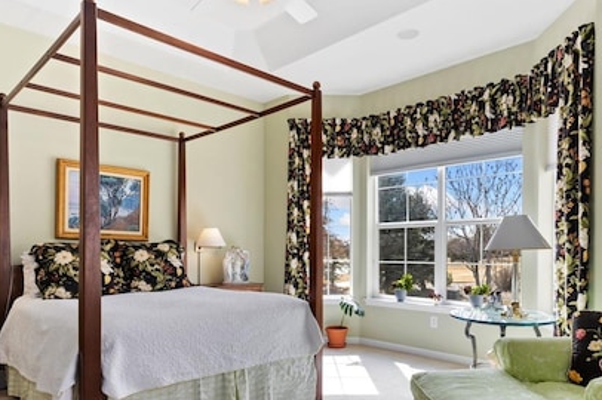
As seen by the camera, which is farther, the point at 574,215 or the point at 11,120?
the point at 11,120

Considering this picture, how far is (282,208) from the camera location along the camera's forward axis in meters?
5.54

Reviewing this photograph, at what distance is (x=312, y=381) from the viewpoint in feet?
10.6

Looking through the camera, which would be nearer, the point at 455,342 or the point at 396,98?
the point at 455,342

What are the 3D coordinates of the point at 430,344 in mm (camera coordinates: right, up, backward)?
(1335, -1484, -4469)

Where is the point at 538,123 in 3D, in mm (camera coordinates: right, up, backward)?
(2040, 644, -3846)

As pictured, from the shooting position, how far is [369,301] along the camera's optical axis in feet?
16.6

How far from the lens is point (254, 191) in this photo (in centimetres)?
568

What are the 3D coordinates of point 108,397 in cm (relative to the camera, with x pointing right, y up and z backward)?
(-97, -101, -228)

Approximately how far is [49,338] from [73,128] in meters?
2.37

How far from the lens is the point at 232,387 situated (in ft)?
9.03

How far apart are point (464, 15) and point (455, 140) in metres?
1.19

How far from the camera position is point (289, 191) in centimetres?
532

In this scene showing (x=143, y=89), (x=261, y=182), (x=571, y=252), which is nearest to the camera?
(x=571, y=252)

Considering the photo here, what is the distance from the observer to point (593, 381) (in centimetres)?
179

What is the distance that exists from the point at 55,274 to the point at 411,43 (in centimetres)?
351

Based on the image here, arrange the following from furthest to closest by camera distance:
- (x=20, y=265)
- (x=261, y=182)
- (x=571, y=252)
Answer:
1. (x=261, y=182)
2. (x=20, y=265)
3. (x=571, y=252)

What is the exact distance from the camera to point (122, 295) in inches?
144

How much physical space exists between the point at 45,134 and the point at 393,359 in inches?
151

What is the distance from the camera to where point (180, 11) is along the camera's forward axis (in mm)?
4233

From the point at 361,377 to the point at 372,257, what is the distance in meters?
1.62

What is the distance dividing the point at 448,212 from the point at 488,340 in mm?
1342

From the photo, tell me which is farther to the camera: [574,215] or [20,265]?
[20,265]
